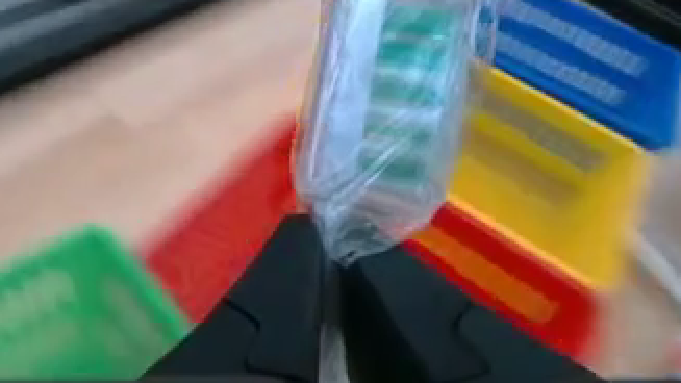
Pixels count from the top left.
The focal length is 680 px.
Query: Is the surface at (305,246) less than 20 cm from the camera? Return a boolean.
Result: True
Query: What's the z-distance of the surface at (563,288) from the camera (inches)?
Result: 11.5 in
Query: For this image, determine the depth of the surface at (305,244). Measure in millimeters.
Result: 95 mm
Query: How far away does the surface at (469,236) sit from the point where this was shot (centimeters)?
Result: 29.8 cm
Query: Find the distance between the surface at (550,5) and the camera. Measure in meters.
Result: 0.460 m
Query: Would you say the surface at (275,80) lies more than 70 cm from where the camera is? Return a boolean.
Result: False
